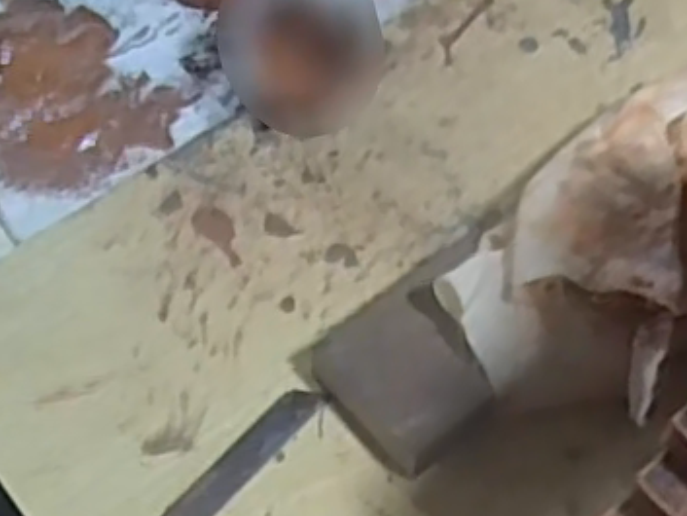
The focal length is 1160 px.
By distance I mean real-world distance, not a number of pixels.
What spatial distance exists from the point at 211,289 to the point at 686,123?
0.234 metres

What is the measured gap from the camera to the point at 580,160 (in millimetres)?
533

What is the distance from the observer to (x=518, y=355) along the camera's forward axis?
0.500 m

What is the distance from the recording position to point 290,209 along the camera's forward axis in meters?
0.582

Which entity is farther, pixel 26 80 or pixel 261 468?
pixel 26 80

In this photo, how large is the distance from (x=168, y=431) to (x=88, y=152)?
182 mm

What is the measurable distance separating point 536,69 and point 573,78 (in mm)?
21

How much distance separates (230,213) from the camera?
1.899 ft

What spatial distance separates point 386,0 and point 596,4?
12.0 centimetres

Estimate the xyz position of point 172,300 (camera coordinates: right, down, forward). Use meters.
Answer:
(-0.082, 0.021, 0.551)

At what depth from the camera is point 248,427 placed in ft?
1.687

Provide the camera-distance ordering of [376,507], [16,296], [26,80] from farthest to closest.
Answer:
[26,80] > [16,296] > [376,507]

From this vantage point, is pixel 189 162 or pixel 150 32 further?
pixel 150 32

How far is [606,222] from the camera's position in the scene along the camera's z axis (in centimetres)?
51.9

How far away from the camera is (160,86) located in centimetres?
64.6

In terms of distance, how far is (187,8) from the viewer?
0.685 meters

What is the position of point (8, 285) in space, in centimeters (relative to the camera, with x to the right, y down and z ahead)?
(-16.4, 1.3, 56.1)

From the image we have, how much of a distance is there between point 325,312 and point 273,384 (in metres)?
0.046

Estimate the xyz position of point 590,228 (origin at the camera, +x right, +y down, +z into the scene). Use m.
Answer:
(0.109, -0.013, 0.519)

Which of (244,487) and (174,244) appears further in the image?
(174,244)

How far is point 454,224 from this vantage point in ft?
1.899

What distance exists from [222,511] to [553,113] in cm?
27.7

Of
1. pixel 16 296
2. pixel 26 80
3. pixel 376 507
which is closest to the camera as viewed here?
pixel 376 507
